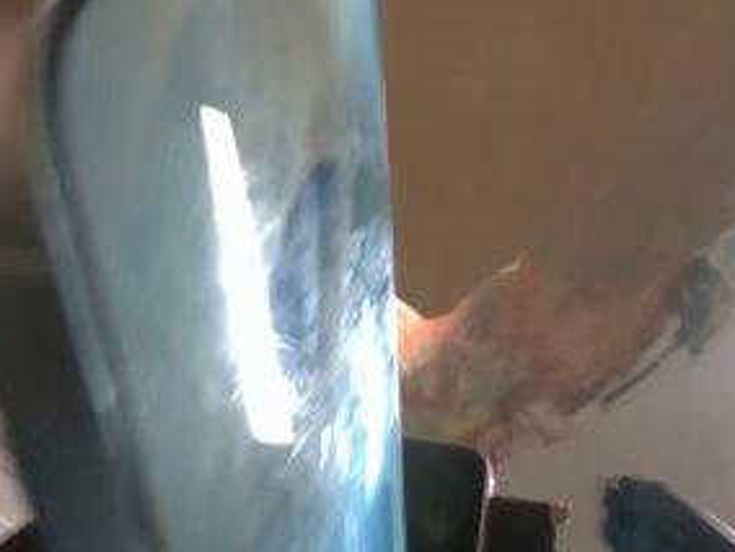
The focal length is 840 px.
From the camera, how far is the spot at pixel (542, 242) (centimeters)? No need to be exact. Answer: 98 cm
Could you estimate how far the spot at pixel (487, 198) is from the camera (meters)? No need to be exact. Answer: 0.96 m
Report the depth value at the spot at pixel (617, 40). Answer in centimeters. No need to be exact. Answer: 84 cm
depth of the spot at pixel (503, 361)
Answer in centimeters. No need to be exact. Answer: 224 cm
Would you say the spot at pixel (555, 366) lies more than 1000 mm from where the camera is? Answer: yes
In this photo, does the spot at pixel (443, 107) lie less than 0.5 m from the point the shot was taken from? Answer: no
